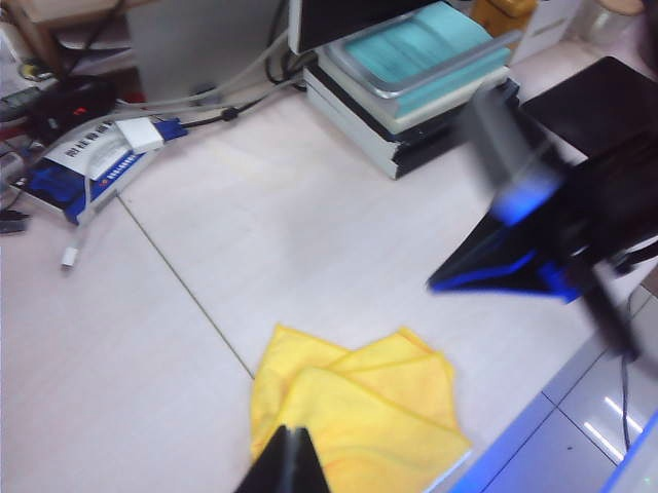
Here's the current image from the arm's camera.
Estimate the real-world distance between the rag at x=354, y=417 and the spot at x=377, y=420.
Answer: 2.4 centimetres
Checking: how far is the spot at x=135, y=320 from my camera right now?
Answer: 49.8 centimetres
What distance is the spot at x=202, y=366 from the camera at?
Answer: 48.0 centimetres
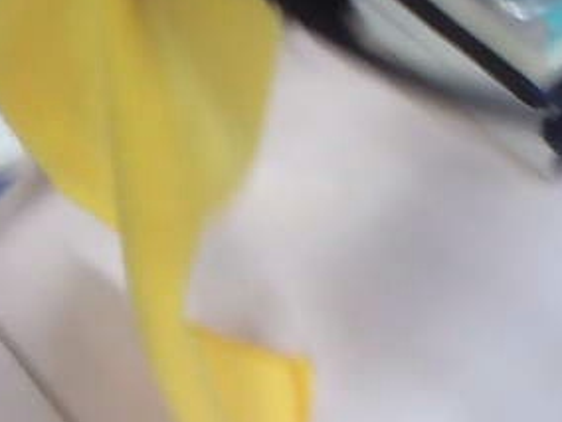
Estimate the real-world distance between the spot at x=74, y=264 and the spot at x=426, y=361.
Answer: 21.3 centimetres
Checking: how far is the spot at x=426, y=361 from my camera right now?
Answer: 51.1 centimetres
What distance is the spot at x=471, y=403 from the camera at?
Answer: 49.5 centimetres
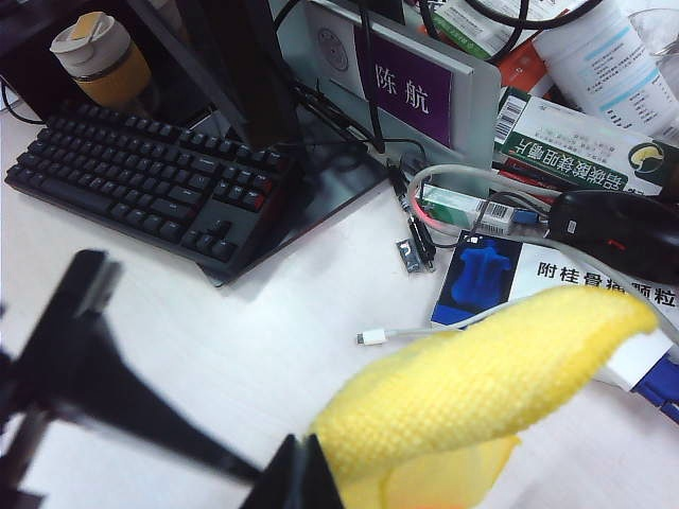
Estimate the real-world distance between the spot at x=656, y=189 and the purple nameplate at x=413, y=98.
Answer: 20.7 centimetres
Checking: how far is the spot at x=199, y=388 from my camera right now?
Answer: 42.1 centimetres
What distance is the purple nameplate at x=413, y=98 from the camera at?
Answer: 41.6 centimetres
